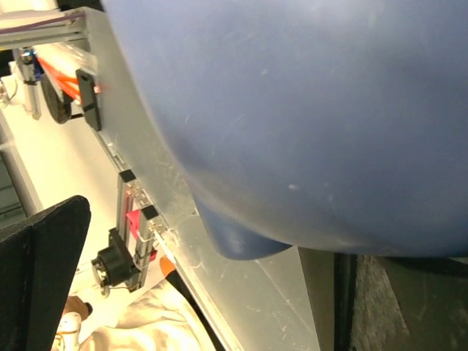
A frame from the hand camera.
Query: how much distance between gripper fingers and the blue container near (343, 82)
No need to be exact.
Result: 10 centimeters
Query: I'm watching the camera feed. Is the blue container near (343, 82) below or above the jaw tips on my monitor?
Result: above
